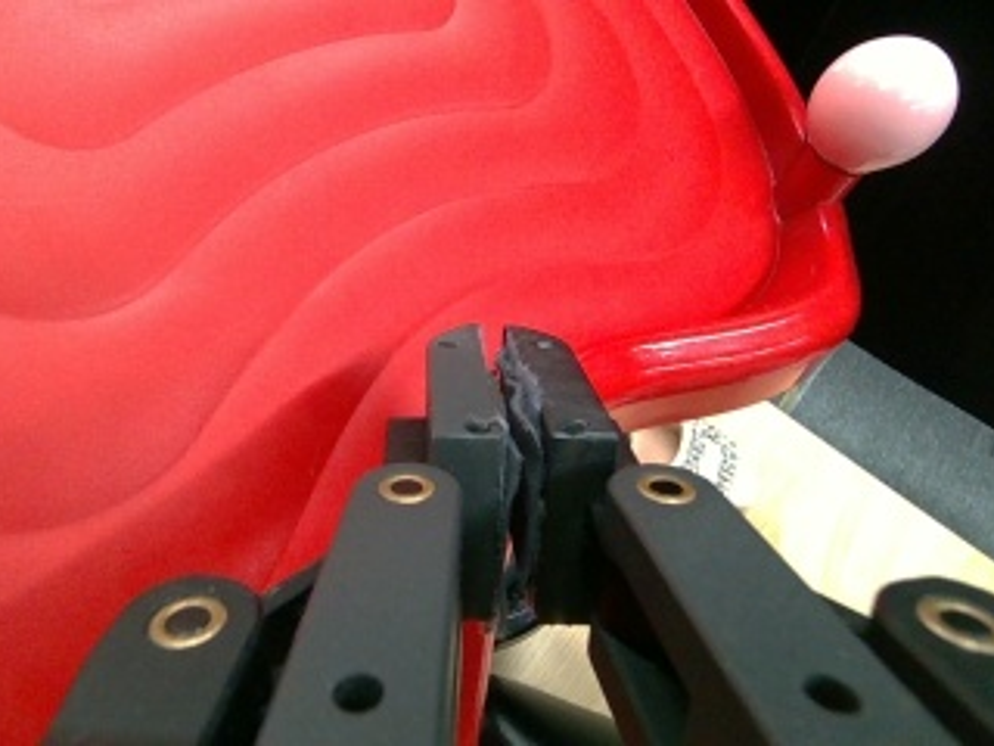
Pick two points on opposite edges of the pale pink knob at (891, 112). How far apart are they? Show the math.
Real span ≈ 3.2 cm
Edge pixels: (838, 59), (928, 149)
Span in pixels = √((928 − 838)² + (149 − 59)²) = 127 px
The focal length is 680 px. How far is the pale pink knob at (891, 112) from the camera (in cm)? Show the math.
Depth = focal length × real span ÷ span in pixels = 680 × 3.2 ÷ 127 = 17.1 cm
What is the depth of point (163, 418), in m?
0.093
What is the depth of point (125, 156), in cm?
11.4
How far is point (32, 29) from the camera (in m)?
0.107
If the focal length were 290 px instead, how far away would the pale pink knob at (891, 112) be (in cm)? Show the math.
Depth = focal length × real span ÷ span in pixels = 290 × 3.2 ÷ 127 = 7.3 cm
